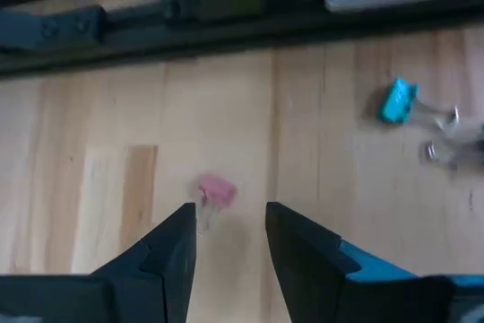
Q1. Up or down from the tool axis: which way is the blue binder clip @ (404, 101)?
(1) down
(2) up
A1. 2

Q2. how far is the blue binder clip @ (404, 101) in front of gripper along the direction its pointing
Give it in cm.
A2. 1.5 centimeters.

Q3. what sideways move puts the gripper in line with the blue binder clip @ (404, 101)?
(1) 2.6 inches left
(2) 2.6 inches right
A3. 2

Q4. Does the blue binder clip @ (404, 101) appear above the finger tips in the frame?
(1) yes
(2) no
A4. 1

